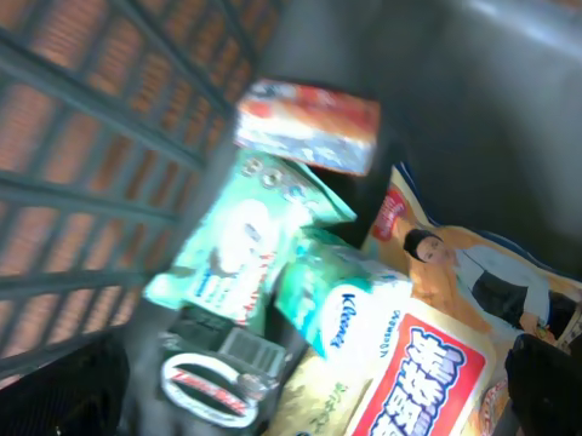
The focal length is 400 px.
<question>Distance between end-effector fingertips and the green packet near (274, 200)? Round it. Reply in plain English.</question>
<answer>About 13 cm straight-line.</answer>
